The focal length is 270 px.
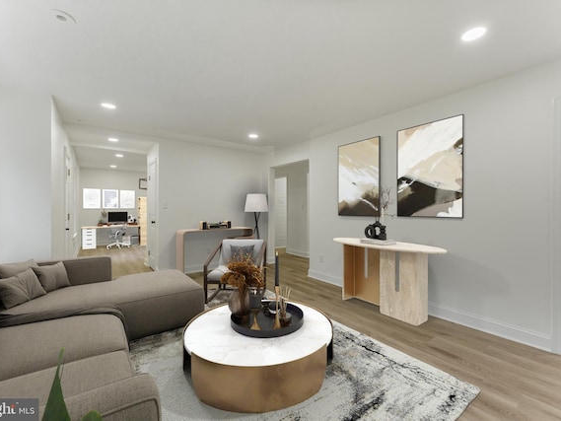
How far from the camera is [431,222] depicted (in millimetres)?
3142

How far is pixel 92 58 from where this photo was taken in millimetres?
2382

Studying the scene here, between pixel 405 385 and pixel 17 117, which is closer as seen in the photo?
pixel 405 385

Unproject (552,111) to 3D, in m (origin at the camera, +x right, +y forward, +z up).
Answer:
(2.34, 2.31, 0.85)

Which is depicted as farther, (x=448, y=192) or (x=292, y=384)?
(x=448, y=192)

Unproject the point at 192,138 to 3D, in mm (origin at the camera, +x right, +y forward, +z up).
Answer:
(-1571, 4962, 1297)

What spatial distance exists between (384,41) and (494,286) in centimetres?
248

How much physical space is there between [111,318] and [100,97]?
2514 mm

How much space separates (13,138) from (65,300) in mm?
1967

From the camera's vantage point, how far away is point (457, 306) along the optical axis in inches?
114

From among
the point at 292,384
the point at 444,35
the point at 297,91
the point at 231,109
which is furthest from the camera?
the point at 231,109

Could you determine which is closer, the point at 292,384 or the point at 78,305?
the point at 292,384

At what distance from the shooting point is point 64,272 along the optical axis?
275cm

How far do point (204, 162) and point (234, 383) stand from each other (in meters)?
4.41

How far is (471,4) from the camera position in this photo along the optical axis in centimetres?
168

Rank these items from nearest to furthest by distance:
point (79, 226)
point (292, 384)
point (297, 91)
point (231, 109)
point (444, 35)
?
point (292, 384) → point (444, 35) → point (297, 91) → point (231, 109) → point (79, 226)

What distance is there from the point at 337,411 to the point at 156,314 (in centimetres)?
175

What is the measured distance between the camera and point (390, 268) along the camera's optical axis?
9.97 feet

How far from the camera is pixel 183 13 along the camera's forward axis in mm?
1829

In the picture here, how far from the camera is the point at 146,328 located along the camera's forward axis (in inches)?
99.0

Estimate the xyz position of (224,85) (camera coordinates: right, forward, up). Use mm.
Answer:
(-579, 2851, 1298)

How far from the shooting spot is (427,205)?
124 inches

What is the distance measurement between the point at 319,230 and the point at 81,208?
767cm
